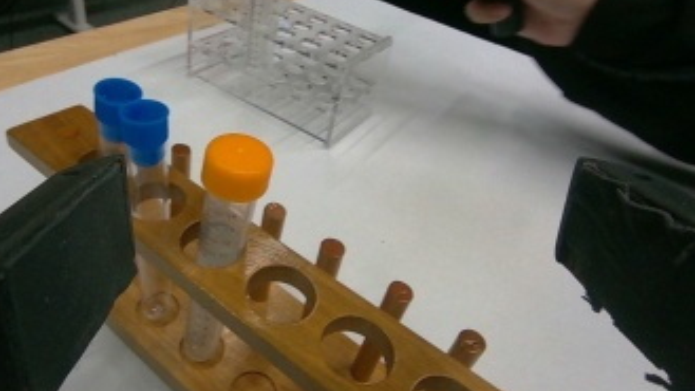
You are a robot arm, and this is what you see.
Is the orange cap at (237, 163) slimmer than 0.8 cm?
nope
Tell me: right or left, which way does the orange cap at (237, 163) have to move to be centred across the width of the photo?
right
